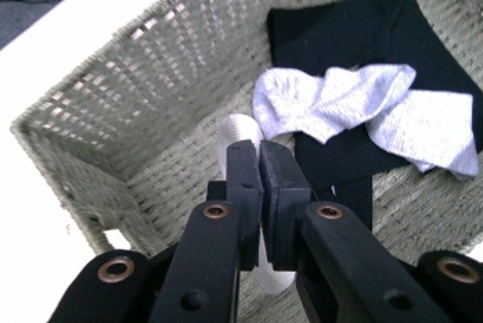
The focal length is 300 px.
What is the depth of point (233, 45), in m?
0.297
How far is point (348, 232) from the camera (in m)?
0.068
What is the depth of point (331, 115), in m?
0.259
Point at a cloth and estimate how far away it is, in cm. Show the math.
Pixel: (417, 121)
Opposite edges: (256, 84), (471, 130)
Size in pixels = sqrt((471 - 256)**2 + (130 - 84)**2) = 220 px
Actual size ~ 19.1 cm
Depth = focal length * actual size / size in pixels = 300 * 19.1 / 220 = 26.0 cm
